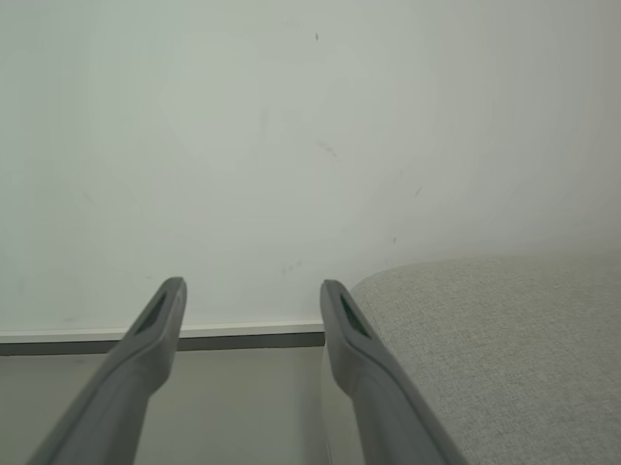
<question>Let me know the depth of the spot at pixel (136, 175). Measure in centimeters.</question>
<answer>56.1 cm</answer>
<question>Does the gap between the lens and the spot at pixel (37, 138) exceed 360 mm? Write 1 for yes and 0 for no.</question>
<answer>1</answer>
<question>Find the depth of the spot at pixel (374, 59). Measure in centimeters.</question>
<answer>54.2 cm</answer>
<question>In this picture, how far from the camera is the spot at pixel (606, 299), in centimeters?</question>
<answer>32.0 cm</answer>
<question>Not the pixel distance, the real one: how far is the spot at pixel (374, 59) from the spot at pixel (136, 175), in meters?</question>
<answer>0.421 m</answer>
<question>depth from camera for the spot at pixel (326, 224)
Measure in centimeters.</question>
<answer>64.1 cm</answer>
